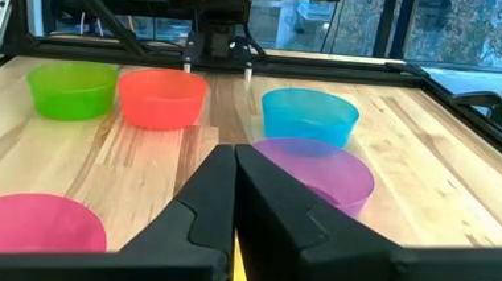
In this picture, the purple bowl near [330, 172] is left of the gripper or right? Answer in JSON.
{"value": "right"}
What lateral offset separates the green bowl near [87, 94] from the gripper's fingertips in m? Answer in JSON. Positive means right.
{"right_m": -0.146}
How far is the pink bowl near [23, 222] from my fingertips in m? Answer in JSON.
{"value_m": 0.255}
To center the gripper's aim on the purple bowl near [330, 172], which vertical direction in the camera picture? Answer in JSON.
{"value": "down"}
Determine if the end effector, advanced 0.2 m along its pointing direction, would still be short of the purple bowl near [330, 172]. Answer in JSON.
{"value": true}
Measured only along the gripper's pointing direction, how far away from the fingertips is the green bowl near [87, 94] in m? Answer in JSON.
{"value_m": 0.398}
